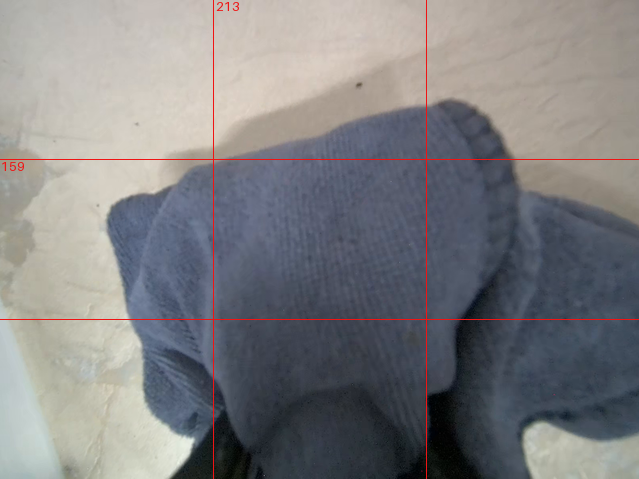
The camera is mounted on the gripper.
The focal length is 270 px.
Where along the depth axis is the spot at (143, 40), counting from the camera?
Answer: 11.5 centimeters.
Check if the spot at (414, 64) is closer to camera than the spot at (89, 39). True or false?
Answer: True.
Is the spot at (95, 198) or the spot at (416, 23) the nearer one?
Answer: The spot at (416, 23).
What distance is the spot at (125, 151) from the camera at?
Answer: 12.1 centimeters.
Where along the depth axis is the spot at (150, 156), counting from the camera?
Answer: 11.9 centimeters.
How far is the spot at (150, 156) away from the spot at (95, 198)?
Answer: 3.4 centimeters.
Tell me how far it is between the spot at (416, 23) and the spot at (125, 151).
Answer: 12.9 centimeters.
